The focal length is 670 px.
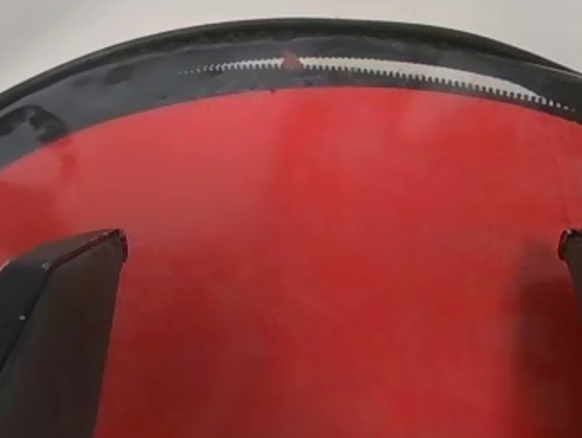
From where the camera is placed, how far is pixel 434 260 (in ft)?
0.371

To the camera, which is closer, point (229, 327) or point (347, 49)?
point (229, 327)

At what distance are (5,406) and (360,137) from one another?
8.9cm

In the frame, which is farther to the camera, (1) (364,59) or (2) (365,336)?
(1) (364,59)

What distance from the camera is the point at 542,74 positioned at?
0.134 meters

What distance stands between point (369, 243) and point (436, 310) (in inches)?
0.68

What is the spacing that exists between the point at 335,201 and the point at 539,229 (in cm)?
3.6

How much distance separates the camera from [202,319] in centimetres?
10.8

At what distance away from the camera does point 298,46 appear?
0.150m

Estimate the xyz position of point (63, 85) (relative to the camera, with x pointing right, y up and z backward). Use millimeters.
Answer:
(-54, 32, -155)

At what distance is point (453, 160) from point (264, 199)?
3.7 cm

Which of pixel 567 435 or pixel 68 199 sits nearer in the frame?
pixel 567 435

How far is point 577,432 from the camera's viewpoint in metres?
0.092

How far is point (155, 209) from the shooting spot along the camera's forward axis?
128 millimetres

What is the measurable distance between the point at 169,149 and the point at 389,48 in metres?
0.053

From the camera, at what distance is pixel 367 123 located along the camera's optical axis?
0.135m

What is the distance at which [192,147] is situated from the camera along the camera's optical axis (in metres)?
0.138

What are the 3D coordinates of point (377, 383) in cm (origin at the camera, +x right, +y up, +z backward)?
(1.3, -2.5, -10.0)

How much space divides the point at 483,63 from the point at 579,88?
2.0cm

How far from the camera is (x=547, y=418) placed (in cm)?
9.4

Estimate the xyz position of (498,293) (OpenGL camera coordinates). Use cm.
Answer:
(3.4, -1.2, -10.8)
